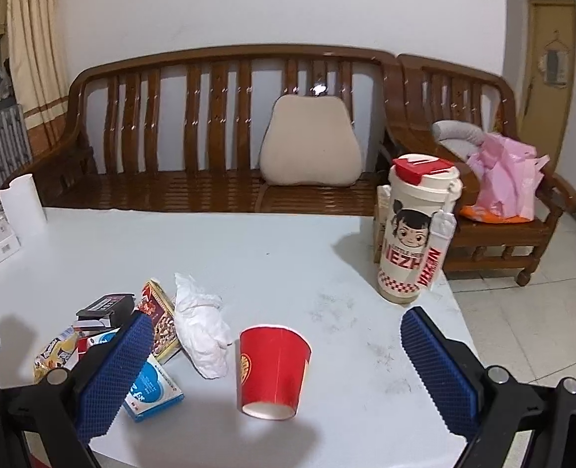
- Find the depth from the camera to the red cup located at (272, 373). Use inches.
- The camera is 10.2 inches from the red cup located at (272, 373).
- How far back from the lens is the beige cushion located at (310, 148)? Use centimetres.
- It's about 118.4 centimetres away.
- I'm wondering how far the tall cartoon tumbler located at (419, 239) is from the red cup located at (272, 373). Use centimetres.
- Best guess: 21.7 centimetres.
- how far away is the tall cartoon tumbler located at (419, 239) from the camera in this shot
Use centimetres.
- Close to 33.1 centimetres.
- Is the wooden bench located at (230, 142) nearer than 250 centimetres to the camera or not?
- Yes
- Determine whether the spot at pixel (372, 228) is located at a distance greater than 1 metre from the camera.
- No
